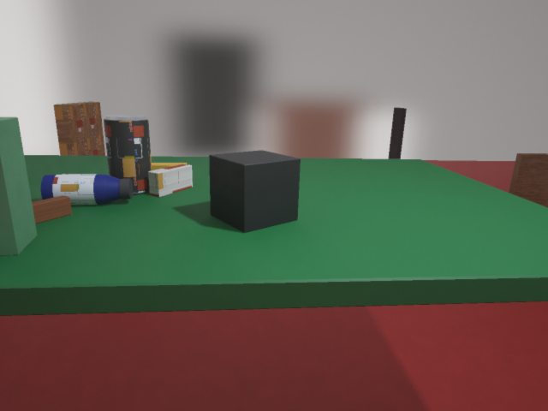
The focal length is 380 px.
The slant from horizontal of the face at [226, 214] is 90 deg.
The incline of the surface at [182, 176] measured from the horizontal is 90 deg.
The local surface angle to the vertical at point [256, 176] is 0 deg.
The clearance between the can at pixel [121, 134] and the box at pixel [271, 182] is 156 mm.
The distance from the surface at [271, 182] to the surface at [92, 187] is 258 mm.
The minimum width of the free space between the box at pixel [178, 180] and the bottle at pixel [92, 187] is 33 mm.
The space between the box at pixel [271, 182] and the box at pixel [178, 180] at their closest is 125 mm.
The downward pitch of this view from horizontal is 17 deg.
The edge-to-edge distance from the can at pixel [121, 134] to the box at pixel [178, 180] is 11 mm.
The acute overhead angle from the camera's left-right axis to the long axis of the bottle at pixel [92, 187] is 10 deg.
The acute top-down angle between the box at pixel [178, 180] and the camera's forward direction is 28 deg.
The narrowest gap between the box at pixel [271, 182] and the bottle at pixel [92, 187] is 127 mm.
